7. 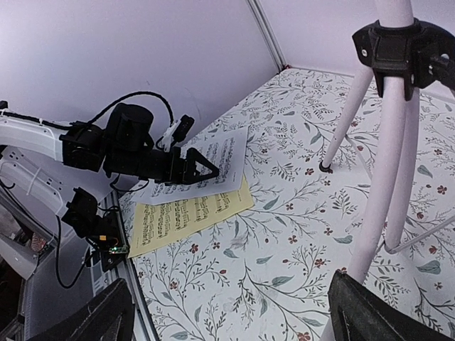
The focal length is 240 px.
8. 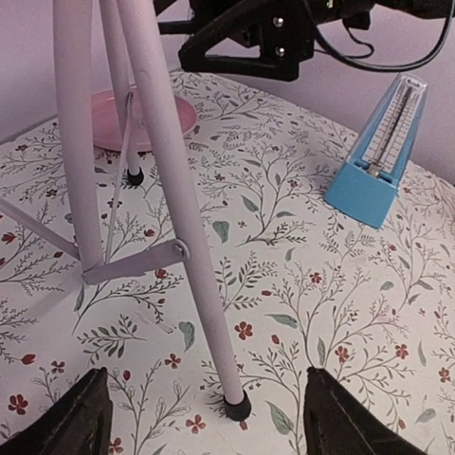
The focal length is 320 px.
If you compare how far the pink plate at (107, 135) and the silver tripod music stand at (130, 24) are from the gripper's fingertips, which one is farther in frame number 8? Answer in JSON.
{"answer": "pink plate"}
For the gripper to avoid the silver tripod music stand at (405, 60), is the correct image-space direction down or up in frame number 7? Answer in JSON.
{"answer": "down"}
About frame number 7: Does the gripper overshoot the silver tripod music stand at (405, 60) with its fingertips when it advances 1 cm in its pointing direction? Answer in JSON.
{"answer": false}
